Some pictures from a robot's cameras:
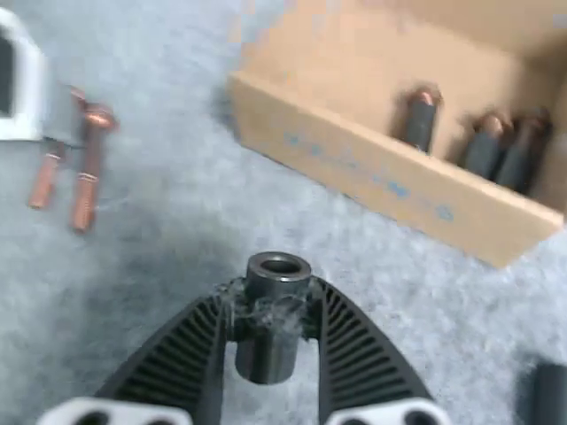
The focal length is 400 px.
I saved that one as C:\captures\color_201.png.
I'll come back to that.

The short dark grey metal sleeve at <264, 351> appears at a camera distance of 110mm.
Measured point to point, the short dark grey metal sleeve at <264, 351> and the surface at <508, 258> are 132mm apart.
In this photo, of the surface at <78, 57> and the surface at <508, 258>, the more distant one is the surface at <78, 57>.
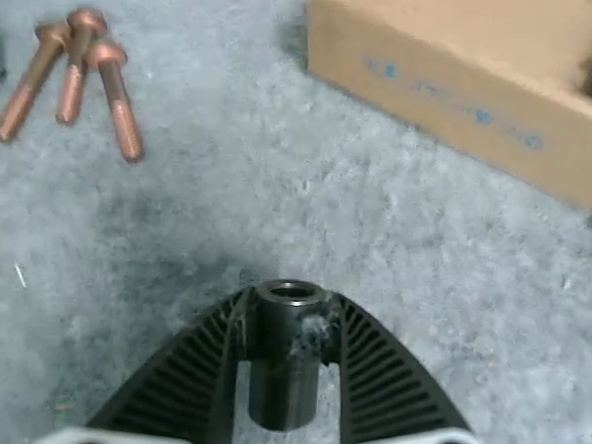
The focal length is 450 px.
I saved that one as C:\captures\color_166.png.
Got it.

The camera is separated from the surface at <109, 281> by 190mm.
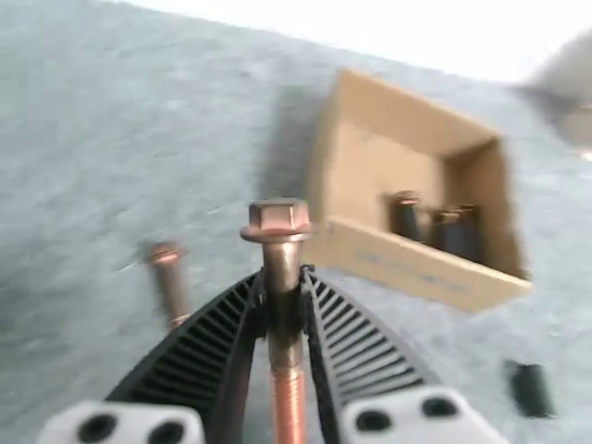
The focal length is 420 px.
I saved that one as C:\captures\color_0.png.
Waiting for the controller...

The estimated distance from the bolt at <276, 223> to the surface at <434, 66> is 447mm.
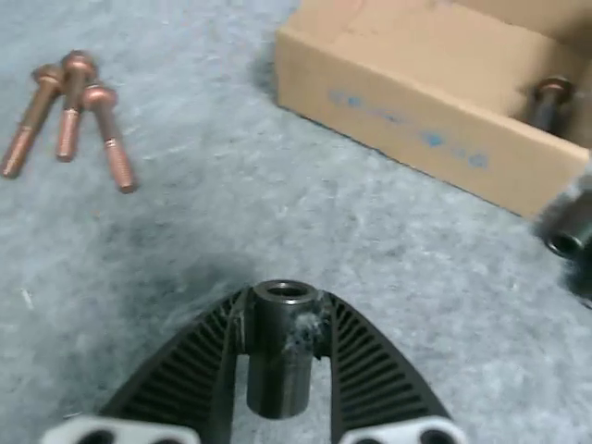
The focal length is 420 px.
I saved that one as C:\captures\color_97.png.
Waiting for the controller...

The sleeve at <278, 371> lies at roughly 112mm from the camera.
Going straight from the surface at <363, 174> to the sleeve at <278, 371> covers 138mm.
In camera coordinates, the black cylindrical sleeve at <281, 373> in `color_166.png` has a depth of 112mm.
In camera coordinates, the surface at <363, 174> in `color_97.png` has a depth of 227mm.
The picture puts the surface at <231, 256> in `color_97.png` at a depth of 203mm.
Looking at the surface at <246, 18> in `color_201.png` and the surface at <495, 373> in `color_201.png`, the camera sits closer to the surface at <495, 373> in `color_201.png`.
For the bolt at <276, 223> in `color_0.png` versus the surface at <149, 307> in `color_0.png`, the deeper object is the surface at <149, 307> in `color_0.png`.
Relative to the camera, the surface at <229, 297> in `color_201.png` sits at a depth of 113mm.
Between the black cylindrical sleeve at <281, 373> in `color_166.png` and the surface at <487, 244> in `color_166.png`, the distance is 121mm.
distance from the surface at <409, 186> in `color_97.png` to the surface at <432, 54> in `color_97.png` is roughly 104mm
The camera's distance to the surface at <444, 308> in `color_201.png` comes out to 188mm.
